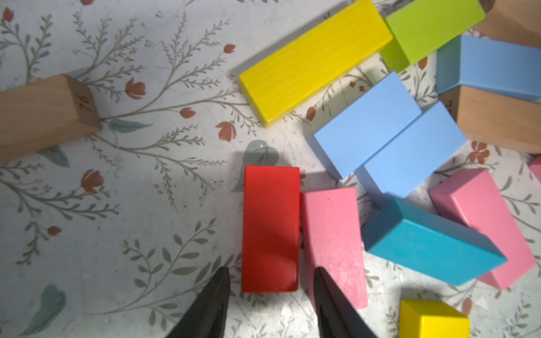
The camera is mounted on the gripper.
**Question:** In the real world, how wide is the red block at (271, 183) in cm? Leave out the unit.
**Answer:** 2.9

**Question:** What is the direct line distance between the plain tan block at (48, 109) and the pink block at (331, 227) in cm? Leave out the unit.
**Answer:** 15.0

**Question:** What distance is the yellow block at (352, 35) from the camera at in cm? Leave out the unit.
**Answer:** 10.8

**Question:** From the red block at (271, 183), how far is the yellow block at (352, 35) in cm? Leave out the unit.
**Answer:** 9.2

